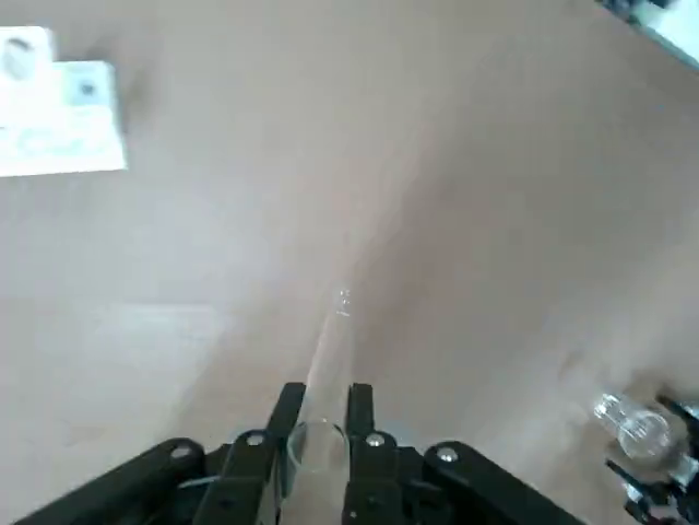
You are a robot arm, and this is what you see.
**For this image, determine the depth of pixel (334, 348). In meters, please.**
0.458 meters

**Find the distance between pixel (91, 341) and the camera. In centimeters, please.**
45.5 centimeters

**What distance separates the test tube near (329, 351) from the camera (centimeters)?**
45.8 centimeters

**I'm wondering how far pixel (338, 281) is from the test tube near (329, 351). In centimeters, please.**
7.7 centimeters

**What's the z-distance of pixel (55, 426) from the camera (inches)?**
18.6 inches

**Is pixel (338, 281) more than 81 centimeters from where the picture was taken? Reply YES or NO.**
NO

